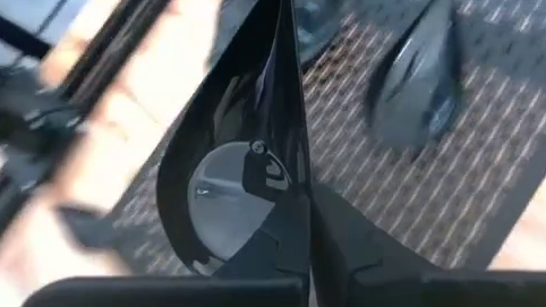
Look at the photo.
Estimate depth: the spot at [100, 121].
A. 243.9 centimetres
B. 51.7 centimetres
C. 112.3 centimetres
B
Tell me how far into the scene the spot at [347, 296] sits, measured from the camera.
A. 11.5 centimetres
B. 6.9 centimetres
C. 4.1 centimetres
B
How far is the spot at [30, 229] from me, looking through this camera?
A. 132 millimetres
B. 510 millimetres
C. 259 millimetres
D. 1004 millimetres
B
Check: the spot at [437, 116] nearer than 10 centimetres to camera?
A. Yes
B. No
B
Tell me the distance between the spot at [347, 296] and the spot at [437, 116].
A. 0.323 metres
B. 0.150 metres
B
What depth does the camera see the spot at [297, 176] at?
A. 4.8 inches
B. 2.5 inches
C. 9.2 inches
A
